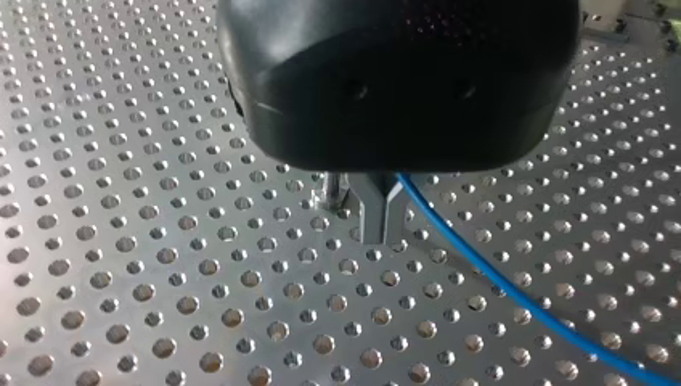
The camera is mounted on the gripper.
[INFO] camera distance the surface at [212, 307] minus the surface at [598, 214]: -5.5 cm
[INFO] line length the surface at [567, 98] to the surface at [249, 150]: 21.4 cm
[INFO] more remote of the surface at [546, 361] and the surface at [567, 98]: The surface at [567, 98]
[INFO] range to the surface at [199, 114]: 28.6 cm
